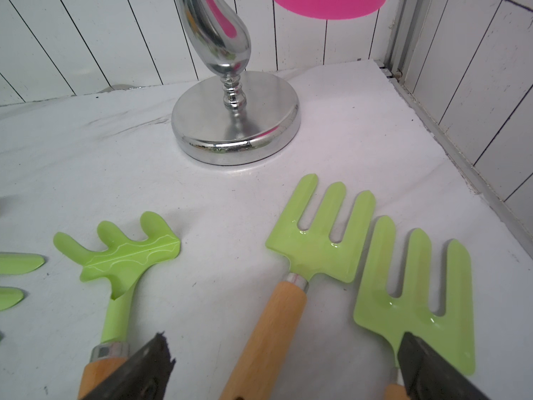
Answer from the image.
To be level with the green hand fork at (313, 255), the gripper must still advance 8.5 cm.
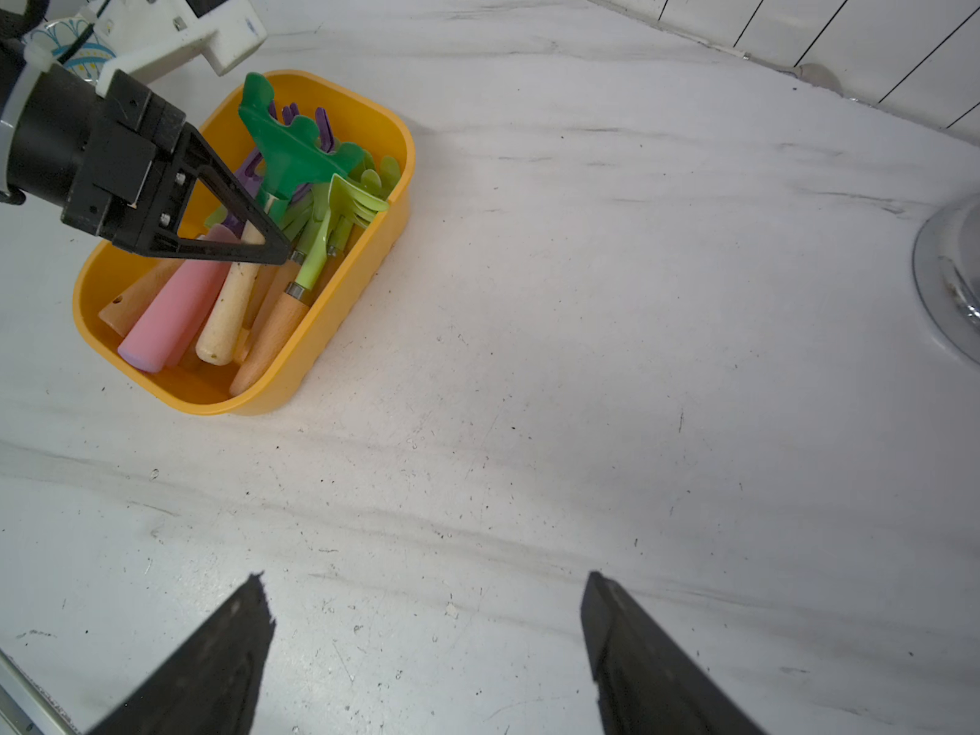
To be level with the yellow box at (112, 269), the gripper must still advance 22.8 cm.
